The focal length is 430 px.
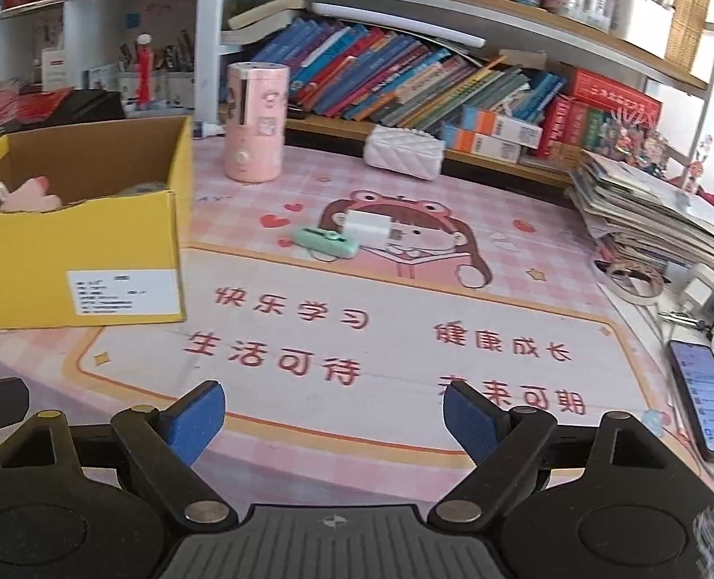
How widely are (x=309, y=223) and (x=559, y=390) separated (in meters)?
0.326

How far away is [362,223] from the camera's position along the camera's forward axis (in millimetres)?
458

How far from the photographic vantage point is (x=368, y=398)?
299 millimetres

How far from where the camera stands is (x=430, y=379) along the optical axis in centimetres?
32.2

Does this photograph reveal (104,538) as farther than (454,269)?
No

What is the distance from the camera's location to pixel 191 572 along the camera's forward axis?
0.041 meters

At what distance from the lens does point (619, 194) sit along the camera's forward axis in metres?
0.512

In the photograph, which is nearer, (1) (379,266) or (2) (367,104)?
(1) (379,266)

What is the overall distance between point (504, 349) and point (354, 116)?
568 mm

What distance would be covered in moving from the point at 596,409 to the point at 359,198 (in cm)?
39.7

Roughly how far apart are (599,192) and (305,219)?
0.406 m

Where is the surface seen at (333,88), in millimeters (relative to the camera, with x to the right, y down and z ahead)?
(-40, -374, 735)

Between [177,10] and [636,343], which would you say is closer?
[636,343]

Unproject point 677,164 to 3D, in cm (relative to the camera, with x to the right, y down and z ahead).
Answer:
(67.6, -25.7, 68.2)

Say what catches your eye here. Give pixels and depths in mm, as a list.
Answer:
- yellow box (55, 261): 258 mm
- mint-green gadget (328, 242): 438 mm
- white charger (368, 227): 456 mm

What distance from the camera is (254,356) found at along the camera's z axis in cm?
31.4

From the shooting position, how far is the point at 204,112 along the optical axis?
0.706m

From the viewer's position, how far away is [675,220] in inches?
19.24
